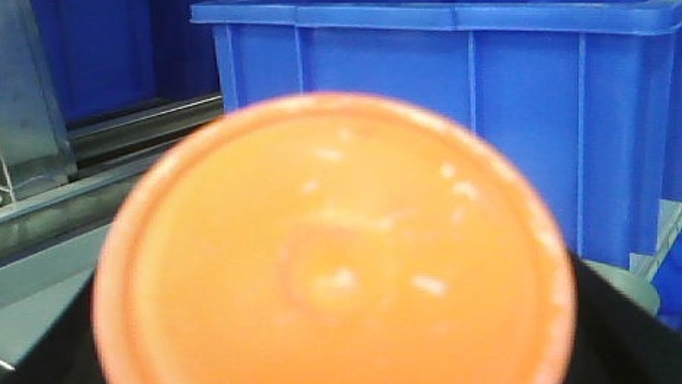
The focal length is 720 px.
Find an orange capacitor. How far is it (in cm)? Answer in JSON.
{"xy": [335, 280], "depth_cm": 8.1}
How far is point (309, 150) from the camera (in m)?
0.092
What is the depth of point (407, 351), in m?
0.077
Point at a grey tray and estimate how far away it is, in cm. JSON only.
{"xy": [18, 301], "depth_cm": 47.4}
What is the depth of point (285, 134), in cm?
9.4
